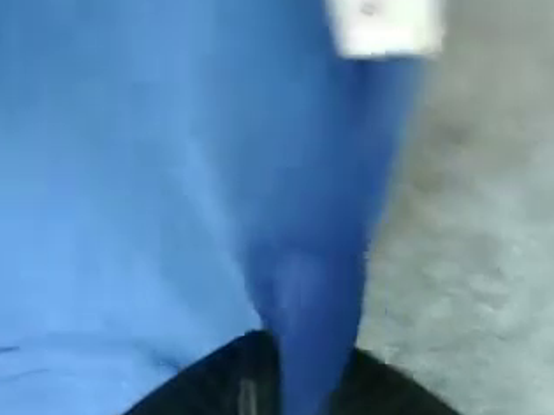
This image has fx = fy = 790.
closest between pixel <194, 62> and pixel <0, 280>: pixel <194, 62>
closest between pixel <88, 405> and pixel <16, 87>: pixel <16, 87>
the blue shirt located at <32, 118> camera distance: 141 mm
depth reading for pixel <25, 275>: 157 mm
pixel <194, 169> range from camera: 147 mm
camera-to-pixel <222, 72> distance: 138 mm
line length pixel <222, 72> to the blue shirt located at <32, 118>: 34 mm
